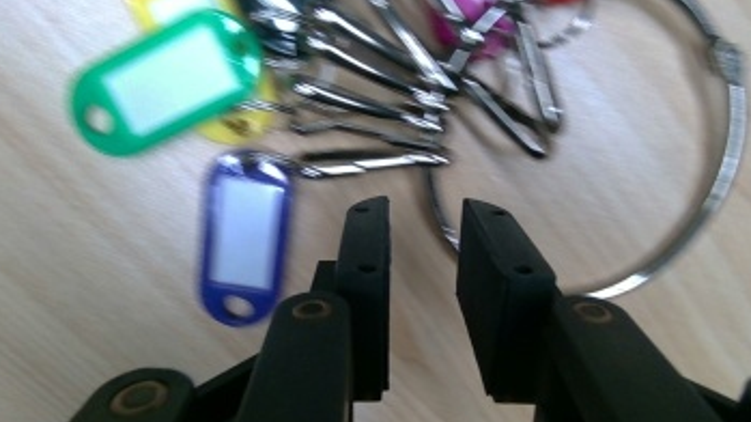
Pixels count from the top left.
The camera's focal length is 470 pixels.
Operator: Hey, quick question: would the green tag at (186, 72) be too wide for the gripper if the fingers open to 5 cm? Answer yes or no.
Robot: No
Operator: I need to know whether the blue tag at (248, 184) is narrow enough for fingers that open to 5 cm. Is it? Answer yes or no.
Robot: Yes
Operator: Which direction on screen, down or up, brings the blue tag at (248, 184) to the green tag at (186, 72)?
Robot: up
